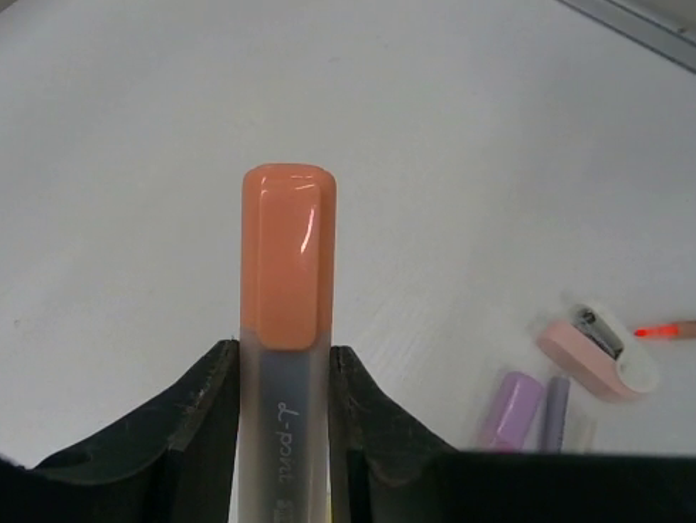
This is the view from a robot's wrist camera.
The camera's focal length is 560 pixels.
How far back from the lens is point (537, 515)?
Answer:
I'd say 1.3 in.
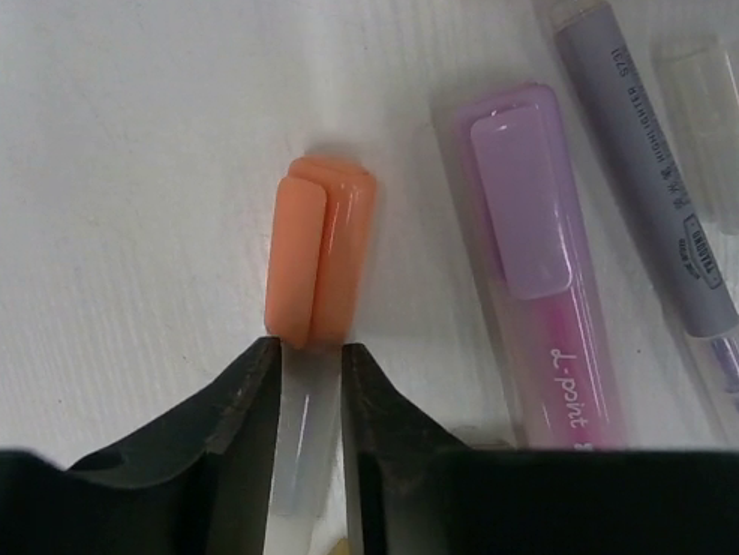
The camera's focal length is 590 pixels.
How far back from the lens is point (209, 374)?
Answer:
I'd say 6.7 in.
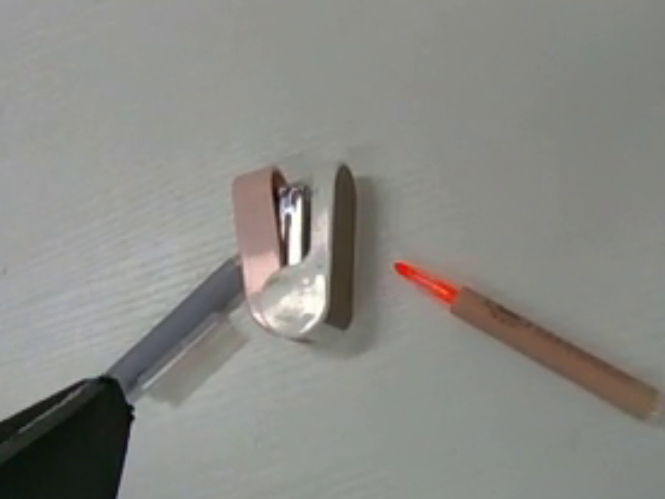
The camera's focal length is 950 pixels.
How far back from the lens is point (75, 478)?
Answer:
I'd say 5.2 in.
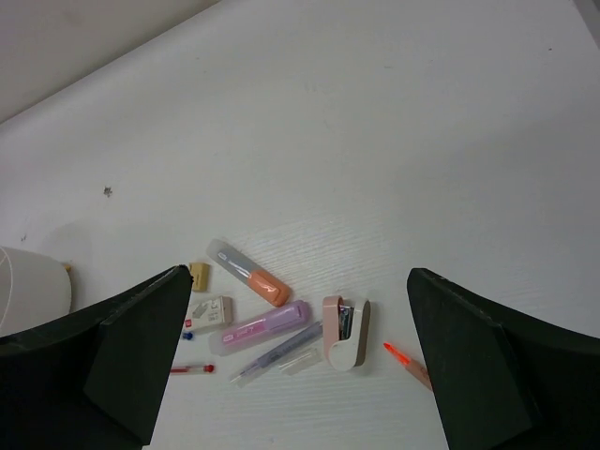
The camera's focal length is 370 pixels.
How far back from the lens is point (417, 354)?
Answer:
I'd say 12.5 in.
